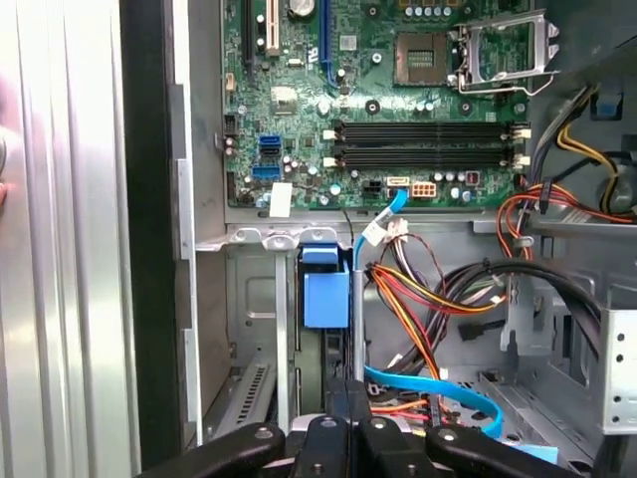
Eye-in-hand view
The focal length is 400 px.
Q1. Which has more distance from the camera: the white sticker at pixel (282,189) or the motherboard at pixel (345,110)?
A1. The motherboard.

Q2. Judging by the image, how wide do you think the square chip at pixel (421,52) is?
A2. 4.0 centimeters.

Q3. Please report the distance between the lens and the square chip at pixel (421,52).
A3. 31.2 centimeters.

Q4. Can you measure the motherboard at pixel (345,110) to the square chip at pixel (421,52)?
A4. 7.6 centimeters.

